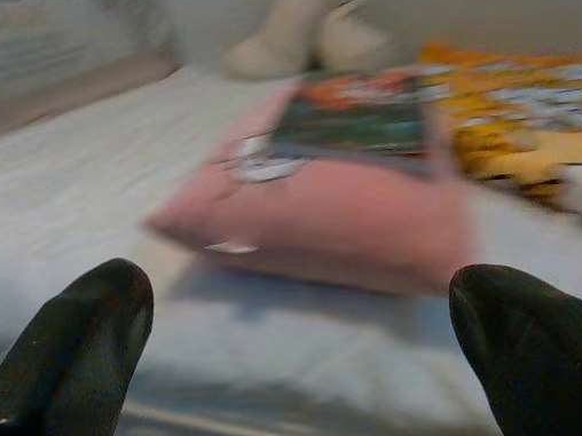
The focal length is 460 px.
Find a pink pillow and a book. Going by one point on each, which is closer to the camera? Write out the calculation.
Pink pillow: at (346, 223), depth ≈ 37.9 cm
Book: at (361, 117), depth ≈ 46.8 cm
Comparison: 37.9 < 46.8
Closer: pink pillow
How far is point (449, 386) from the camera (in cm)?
37.3
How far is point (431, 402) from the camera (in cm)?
37.1
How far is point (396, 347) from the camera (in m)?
0.396
